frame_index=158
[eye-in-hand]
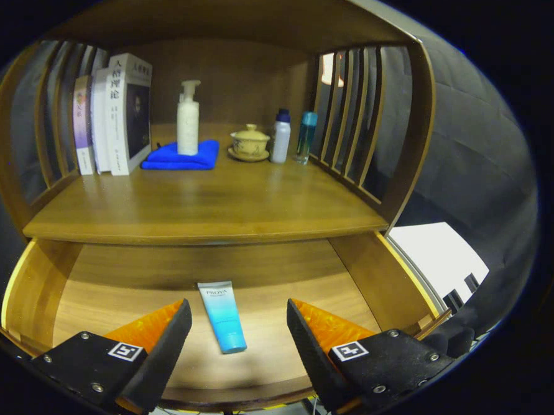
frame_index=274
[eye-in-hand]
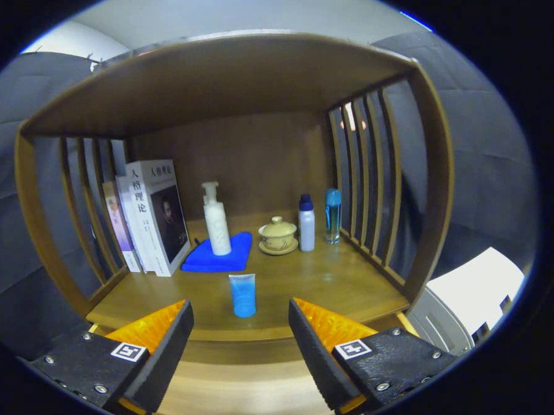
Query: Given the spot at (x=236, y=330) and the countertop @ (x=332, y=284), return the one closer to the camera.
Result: The spot at (x=236, y=330)
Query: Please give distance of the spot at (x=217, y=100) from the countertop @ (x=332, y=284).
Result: 41.3 centimetres
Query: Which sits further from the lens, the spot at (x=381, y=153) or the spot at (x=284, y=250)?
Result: The spot at (x=284, y=250)
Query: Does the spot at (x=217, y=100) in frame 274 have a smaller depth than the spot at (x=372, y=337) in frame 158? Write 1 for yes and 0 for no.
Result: 0
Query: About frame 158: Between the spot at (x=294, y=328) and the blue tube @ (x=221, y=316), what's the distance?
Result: 12.4 centimetres
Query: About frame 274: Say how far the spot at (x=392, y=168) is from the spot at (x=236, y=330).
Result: 34.4 centimetres
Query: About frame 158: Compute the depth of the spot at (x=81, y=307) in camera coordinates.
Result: 14.1 centimetres
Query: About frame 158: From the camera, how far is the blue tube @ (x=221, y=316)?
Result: 19.9 centimetres
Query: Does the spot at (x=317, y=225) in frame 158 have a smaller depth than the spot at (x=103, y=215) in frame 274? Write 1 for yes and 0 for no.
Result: 1
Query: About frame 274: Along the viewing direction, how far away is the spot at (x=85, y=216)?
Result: 24.2 centimetres
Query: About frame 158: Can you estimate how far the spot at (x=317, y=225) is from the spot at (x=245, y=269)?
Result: 13.6 centimetres
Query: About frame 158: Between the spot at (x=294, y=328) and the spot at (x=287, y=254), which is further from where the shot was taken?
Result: The spot at (x=287, y=254)
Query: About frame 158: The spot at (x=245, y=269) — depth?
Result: 29.1 centimetres
